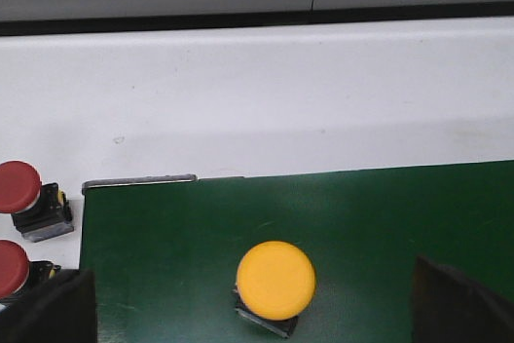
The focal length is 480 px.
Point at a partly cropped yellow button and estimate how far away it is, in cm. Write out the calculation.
Position in the image: (275, 277)
Endpoints: (247, 252), (303, 308)
Size in the image = √((303 - 247)² + (308 - 252)²) = 79 px
Physical size ≈ 3.9 cm
Distance from the camera = focal length × physical size / size in the image = 480 × 3.9 / 79 = 23.7 cm
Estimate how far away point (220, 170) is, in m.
0.407
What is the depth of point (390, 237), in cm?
31.2
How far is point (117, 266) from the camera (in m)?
0.307
